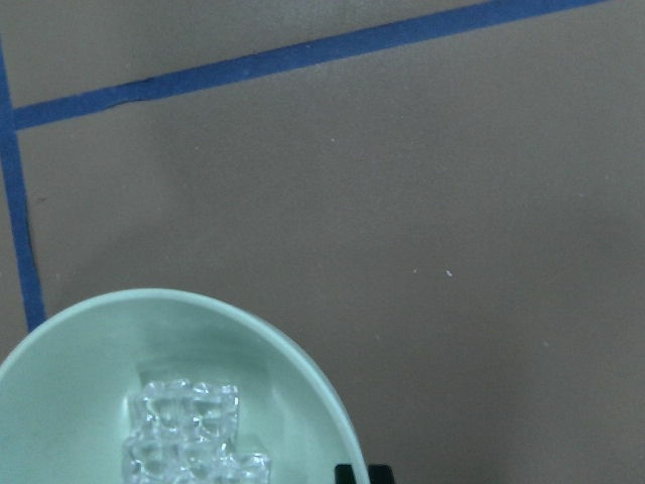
What depth would a depth sensor at the camera report for pixel (x=218, y=17)? No need to be exact. Answer in a sentence. Answer: The distance from the camera to pixel (x=218, y=17) is 20 centimeters.
From where this photo was taken, how far away is pixel (x=352, y=138)? No need to be exact. Answer in a sentence. Answer: Measured from the camera, pixel (x=352, y=138) is 20 centimeters away.
Give an estimate of the distance between pixel (x=36, y=113) and pixel (x=485, y=122). No need to be exact. Answer in a sentence. Answer: Measured point to point, pixel (x=36, y=113) and pixel (x=485, y=122) are 20 centimeters apart.
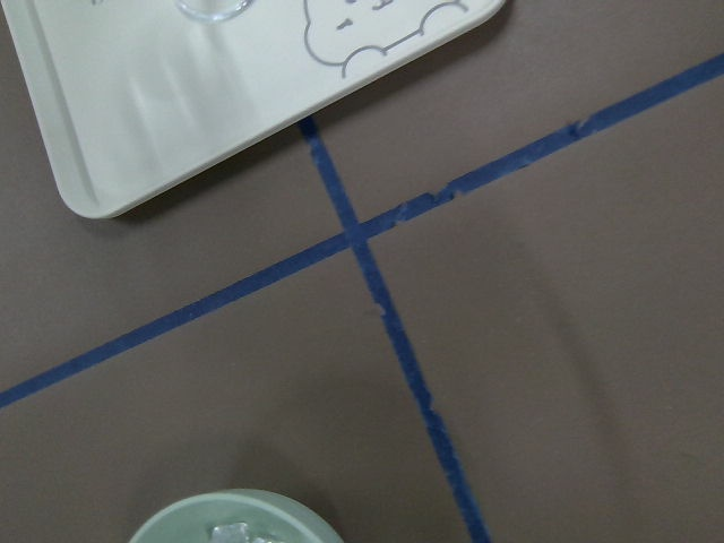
What depth would a depth sensor at the camera report for pixel (x=97, y=411)? No need to be exact. Answer in a sentence. Answer: The distance from the camera to pixel (x=97, y=411) is 33 centimeters.
From where this photo was taken, how far away is pixel (x=181, y=76)? No need to be exact. Answer in a sentence. Answer: Measured from the camera, pixel (x=181, y=76) is 33 centimeters away.
Give an estimate of the distance between pixel (x=44, y=260) and pixel (x=119, y=371). No need to be exact. Answer in a sentence. Answer: Measured point to point, pixel (x=44, y=260) and pixel (x=119, y=371) are 10 centimeters apart.
